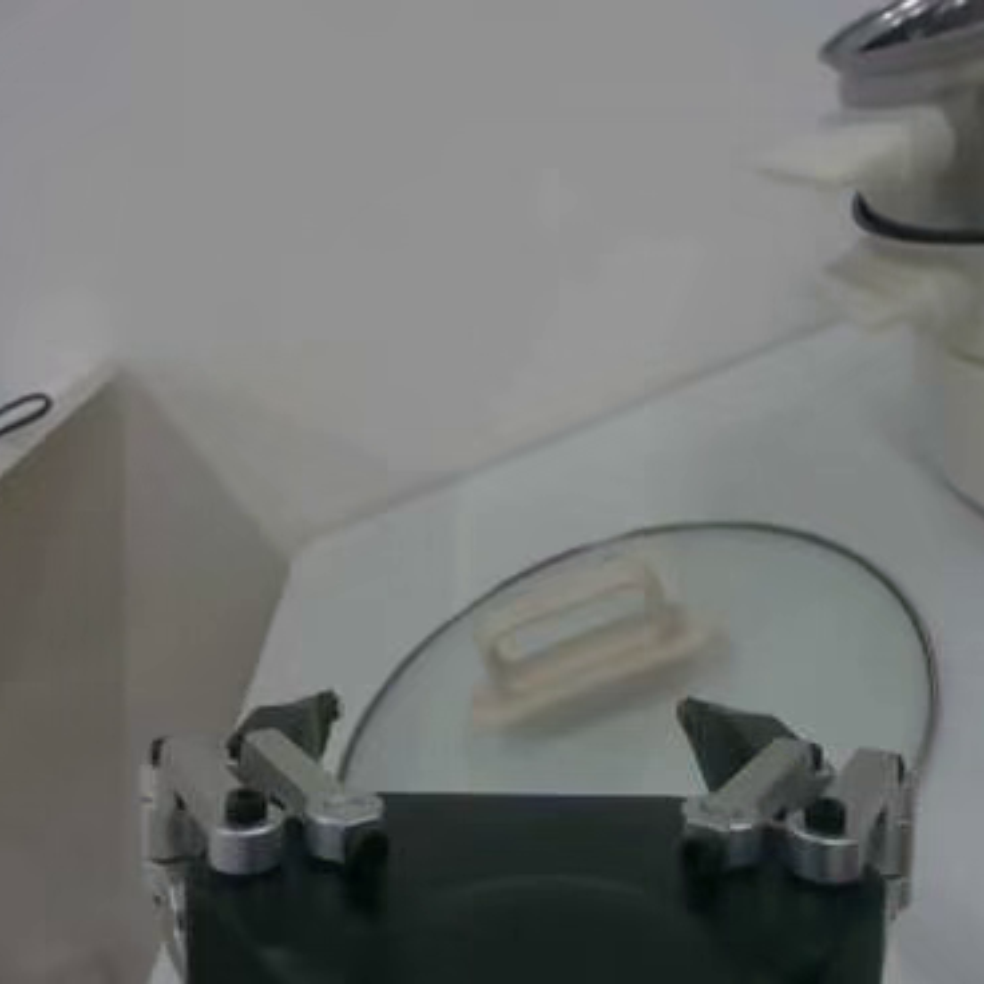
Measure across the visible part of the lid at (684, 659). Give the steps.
Real span ≈ 27.0 cm
Opposite edges: (407, 659), (931, 659)
Span in the image = 931 − 407 = 524 px
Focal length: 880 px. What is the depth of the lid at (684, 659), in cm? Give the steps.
Depth = focal length × real span ÷ span in the image = 880 × 27.0 ÷ 524 = 45.3 cm
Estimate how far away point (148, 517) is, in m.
0.72
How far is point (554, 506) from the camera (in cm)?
60.3
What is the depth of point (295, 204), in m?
0.63
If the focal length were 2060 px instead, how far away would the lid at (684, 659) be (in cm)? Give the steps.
Depth = focal length × real span ÷ span in the image = 2060 × 27.0 ÷ 524 = 106.1 cm
